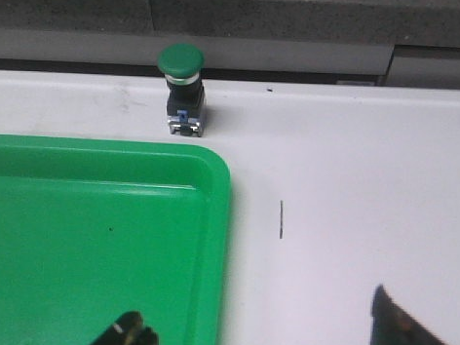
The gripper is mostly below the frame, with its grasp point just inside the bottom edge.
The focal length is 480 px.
[request] how much left or right till im lined up with the green cap seen at [181, 59]
A. 6.2 centimeters to the left B. 6.2 centimeters to the right
[reply] A. 6.2 centimeters to the left
[request] Distance from the jaw tips to the green cap seen at [181, 59] along the approach axis?
A. 11.3 centimeters B. 31.0 centimeters C. 51.3 centimeters D. 18.7 centimeters
[reply] B. 31.0 centimeters
[request] how far up or down should you move the gripper, in its own frame, to line up on the green cap seen at [181, 59]?
A. 4.9 centimeters up B. 4.9 centimeters down
[reply] A. 4.9 centimeters up
